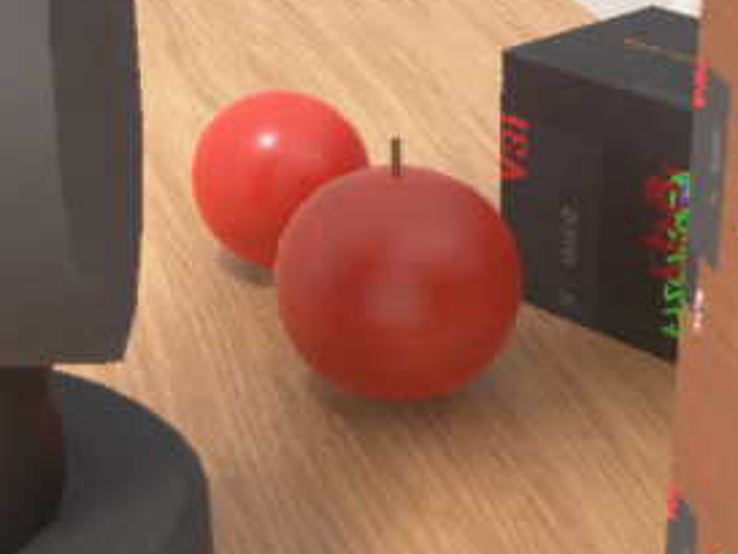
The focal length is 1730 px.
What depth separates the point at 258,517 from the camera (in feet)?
1.32

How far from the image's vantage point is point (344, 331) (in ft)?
1.39

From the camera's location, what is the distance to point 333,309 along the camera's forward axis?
423 millimetres

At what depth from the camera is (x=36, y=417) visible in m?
0.33
